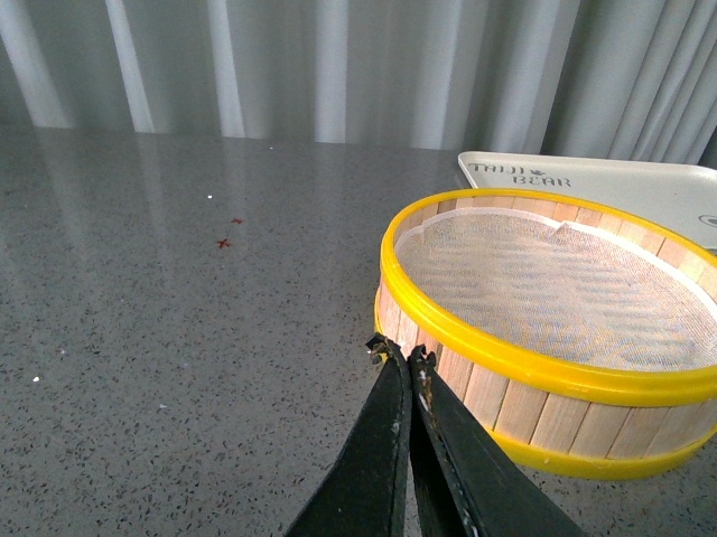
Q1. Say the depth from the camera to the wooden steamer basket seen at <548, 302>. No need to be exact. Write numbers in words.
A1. thirty centimetres

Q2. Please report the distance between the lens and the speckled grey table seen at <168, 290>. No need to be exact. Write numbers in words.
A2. thirty-four centimetres

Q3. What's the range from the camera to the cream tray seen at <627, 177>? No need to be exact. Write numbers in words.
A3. sixty-four centimetres

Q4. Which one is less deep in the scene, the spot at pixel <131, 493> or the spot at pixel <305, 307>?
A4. the spot at pixel <131, 493>

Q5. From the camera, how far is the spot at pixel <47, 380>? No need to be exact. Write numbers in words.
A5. twenty-five centimetres

